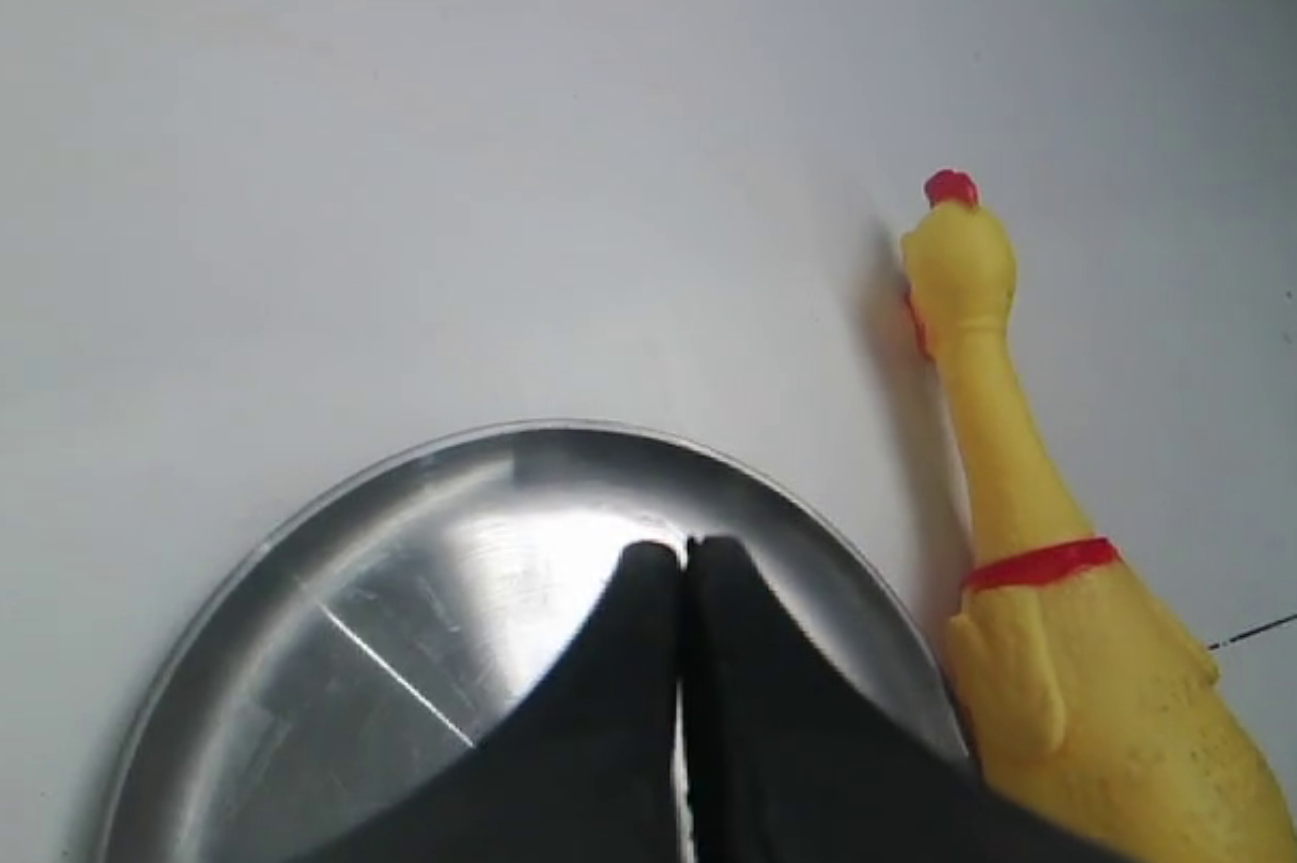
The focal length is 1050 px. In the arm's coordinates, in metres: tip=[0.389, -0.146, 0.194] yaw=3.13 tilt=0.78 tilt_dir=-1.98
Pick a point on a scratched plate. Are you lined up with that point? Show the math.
Scratched plate: at (383, 630)
Spot straight below the gripper: (411, 717)
Gap right in the image ≈ -0.010 m
Gap up in the image ≈ 0.025 m
Image right, in the arm's axes = (cos(yaw), sin(yaw)) = (cos(3.13), sin(3.13)) = (-1.000, 0.012)
Image up, in the arm's axes = (-sin(yaw), cos(yaw)) = (-0.012, -1.000)
Move = gap right × image right + gap up × image up = -0.010 × (-1.000, 0.012) + 0.025 × (-0.012, -1.000) = (0.010, -0.025) m
Target = tip + move = (0.389, -0.146) + (0.010, -0.025) = (0.399, -0.171) m
Distance to move = √(0.010² + (-0.025)²) = 0.027 m
Lined up (within 0.02 m)? 0.027 ≥ 0.02, so no
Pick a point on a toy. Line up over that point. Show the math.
Toy: at (1102, 724)
Spot straight below the gripper: (411, 717)
Gap right in the image ≈ 0.187 m
Gap up in the image ≈ 0.000 m
Image right, in the arm's axes = (cos(yaw), sin(yaw)) = (cos(3.13), sin(3.13)) = (-1.000, 0.012)
Image up, in the arm's axes = (-sin(yaw), cos(yaw)) = (-0.012, -1.000)
Move = gap right × image right + gap up × image up = 0.187 × (-1.000, 0.012) + 0.000 × (-0.012, -1.000) = (-0.187, 0.002) m
Target = tip + move = (0.389, -0.146) + (-0.187, 0.002) = (0.202, -0.144) m
Distance to move = √((-0.187)² + 0.002²) = 0.187 m
Lined up before moving (within 0.02 m)? 0.187 ≥ 0.02, so no
